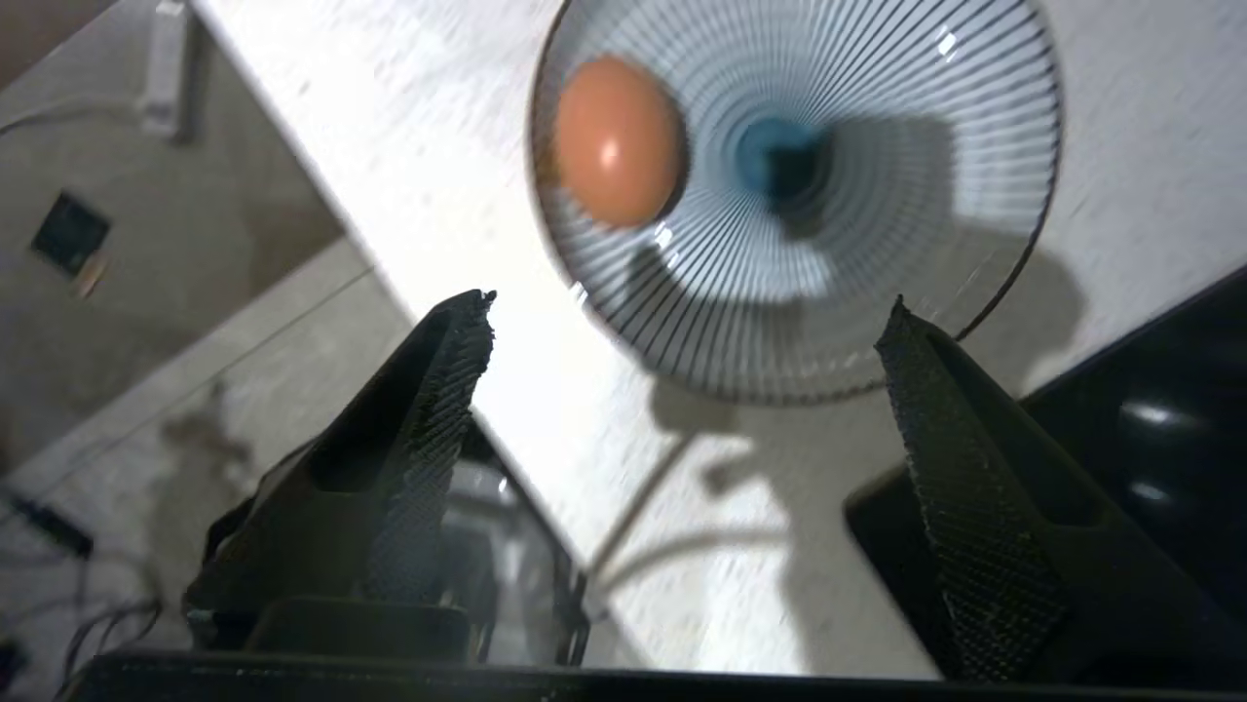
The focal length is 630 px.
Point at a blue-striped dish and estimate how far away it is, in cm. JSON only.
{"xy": [872, 105], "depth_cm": 21.8}
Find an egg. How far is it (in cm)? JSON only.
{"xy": [617, 120], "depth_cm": 19.0}
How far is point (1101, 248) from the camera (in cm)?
22.2
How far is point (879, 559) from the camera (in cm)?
23.8
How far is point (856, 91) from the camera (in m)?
0.216
